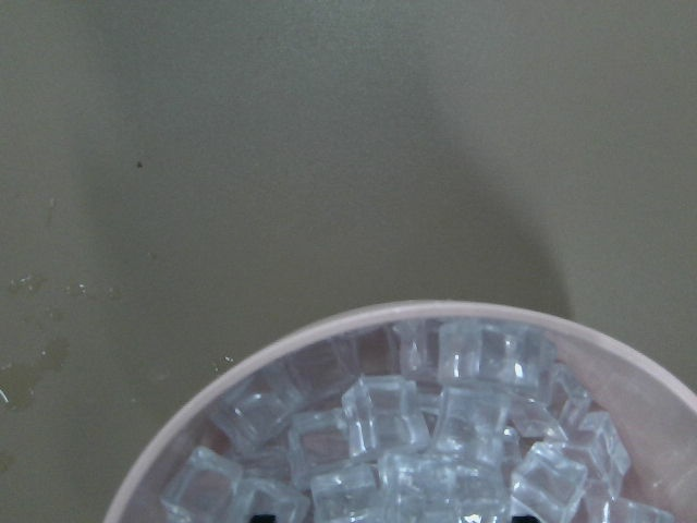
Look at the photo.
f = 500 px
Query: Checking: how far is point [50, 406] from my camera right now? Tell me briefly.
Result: I'd say 233 mm.
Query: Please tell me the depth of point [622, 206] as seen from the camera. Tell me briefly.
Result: Its depth is about 227 mm.
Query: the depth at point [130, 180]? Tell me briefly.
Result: It's 219 mm away.
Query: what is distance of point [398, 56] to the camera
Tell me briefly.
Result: Looks like 215 mm.
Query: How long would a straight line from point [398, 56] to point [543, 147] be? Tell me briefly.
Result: ~75 mm
